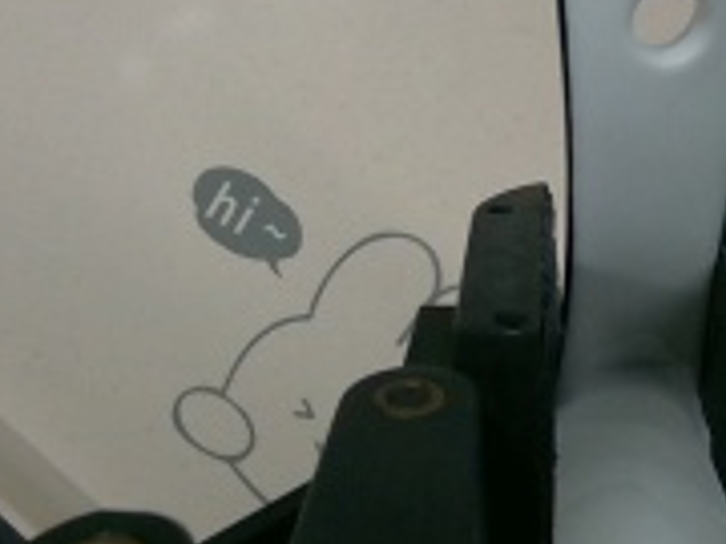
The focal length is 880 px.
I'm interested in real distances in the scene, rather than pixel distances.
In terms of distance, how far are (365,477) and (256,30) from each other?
0.618 ft

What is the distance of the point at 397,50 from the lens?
0.223 metres

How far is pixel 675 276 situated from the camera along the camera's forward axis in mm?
86

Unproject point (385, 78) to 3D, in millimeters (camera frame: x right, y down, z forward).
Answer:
(6, -49, 222)

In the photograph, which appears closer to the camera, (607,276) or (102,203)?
(607,276)

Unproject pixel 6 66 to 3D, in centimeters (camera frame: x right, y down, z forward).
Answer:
(-9.1, -5.5, 25.0)

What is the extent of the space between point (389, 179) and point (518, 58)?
0.145 ft

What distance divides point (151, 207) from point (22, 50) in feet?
0.191

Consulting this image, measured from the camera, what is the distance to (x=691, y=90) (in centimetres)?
7.8

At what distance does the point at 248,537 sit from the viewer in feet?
0.228

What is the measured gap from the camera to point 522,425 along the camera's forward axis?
0.075m

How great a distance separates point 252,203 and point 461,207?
0.052 m

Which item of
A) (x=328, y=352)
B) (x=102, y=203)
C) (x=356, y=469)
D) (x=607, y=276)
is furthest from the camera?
(x=102, y=203)

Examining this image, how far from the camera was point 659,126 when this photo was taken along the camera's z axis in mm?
80

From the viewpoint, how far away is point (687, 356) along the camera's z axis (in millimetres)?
89

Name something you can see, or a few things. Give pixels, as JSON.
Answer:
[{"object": "white ceramic spoon", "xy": [659, 26]}]

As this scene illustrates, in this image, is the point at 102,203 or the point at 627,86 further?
the point at 102,203

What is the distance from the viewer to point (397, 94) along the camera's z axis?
0.724 feet
